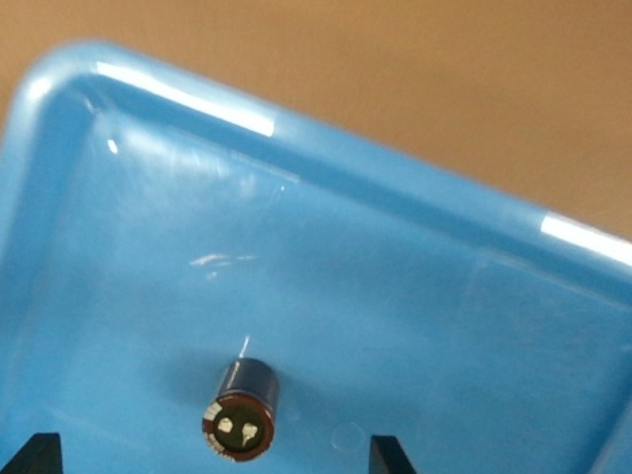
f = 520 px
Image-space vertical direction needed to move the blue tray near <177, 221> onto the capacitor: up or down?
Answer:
down
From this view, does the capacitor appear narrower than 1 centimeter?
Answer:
no
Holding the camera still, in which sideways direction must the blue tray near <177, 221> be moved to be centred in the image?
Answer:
right
